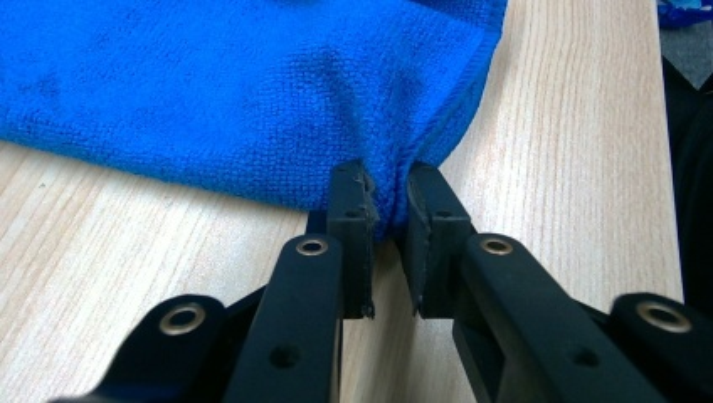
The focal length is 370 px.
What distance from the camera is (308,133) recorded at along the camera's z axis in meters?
0.103

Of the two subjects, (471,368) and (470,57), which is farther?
(470,57)

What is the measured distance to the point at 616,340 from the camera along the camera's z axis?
59 mm

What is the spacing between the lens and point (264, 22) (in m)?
0.135

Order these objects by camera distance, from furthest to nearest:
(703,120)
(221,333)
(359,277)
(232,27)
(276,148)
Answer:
(703,120) > (232,27) > (276,148) > (359,277) > (221,333)

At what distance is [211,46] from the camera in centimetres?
13.0

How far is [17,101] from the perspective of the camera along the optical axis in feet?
0.382

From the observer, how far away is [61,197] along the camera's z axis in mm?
117

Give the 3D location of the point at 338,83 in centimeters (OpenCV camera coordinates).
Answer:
(-0.5, -3.4, 10.4)

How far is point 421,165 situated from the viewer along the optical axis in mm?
99

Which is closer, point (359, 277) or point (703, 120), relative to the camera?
point (359, 277)

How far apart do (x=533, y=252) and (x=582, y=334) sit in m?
0.057

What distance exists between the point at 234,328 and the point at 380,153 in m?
0.056

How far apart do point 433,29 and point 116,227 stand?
4.76 inches

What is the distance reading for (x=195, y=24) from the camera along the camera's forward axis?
0.136 meters

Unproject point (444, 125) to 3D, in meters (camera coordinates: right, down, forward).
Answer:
(0.027, -0.022, 0.108)

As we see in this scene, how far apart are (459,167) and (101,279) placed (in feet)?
0.373

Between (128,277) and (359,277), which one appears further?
(128,277)

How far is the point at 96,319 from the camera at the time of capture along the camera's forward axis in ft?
0.332

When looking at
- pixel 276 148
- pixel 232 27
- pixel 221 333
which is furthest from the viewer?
pixel 232 27

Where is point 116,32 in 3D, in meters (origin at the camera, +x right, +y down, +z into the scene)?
(-0.089, -0.063, 0.135)

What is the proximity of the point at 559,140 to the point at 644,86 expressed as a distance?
0.141 ft

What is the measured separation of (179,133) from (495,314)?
9.9 centimetres
